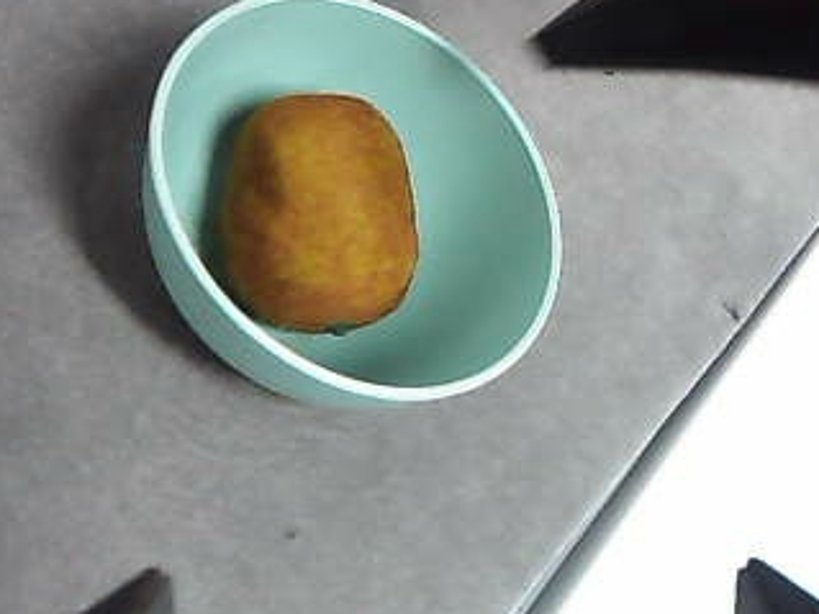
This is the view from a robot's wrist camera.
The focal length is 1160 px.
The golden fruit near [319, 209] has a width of 0.054 m.
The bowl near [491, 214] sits 0.359 m from the camera.
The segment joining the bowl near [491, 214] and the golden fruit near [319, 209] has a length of 0.067 m.
